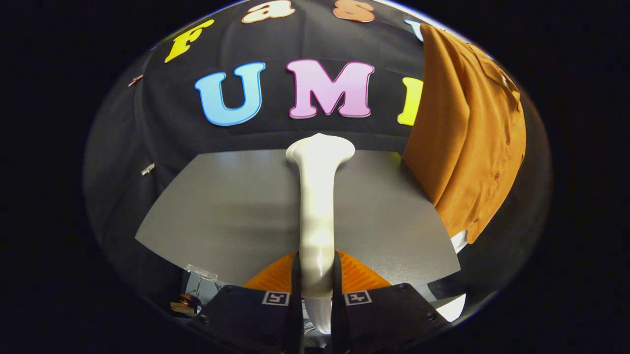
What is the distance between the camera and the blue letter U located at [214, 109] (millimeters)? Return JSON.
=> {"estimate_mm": 506}
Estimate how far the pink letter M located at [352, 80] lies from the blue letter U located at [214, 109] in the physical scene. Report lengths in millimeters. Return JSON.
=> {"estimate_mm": 587}
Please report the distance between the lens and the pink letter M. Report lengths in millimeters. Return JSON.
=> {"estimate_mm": 512}
